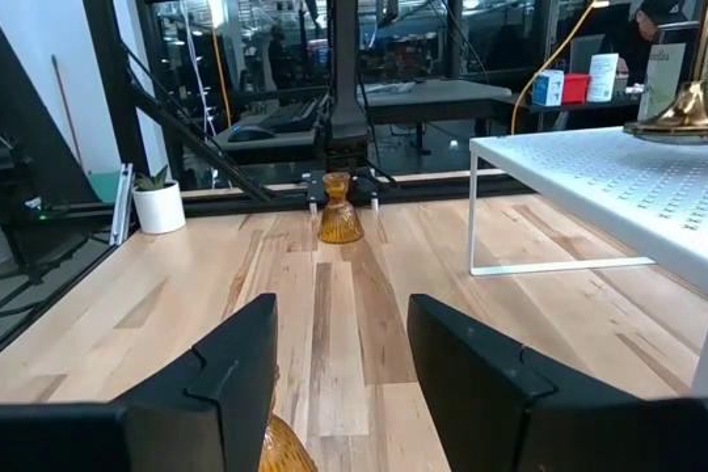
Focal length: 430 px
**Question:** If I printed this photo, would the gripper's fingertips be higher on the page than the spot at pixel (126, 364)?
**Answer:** yes

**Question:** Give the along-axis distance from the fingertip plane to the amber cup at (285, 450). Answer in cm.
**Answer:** 10

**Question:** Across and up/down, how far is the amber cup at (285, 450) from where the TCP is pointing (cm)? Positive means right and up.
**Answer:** -3, -16

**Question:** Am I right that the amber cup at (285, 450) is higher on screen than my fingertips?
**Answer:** no

